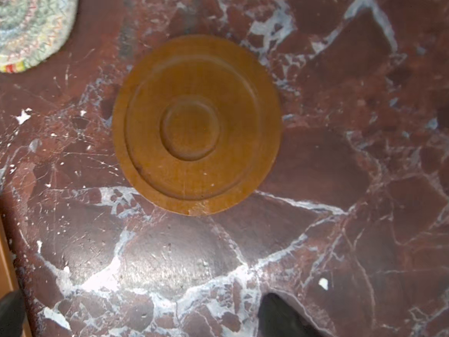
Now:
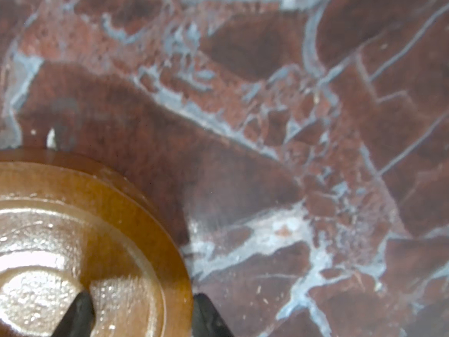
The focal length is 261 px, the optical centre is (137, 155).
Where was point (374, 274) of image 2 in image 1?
out of view
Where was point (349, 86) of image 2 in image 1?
out of view
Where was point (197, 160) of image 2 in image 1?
out of view
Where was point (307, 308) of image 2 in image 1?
[370, 8]
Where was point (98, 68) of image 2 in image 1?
out of view
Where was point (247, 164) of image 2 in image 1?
out of view
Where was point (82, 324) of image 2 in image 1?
on the gripper
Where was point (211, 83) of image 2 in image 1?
out of view
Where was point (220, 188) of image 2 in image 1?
out of view
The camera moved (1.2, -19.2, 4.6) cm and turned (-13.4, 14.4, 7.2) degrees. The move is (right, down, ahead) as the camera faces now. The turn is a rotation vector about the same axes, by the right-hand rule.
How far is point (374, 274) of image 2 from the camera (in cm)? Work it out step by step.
Same point in image 1: out of view, so can't triangulate
Estimated depth ~ 10.6 cm
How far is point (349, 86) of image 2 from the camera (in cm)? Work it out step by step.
Same point in image 1: out of view, so can't triangulate
Estimated depth ~ 8.2 cm
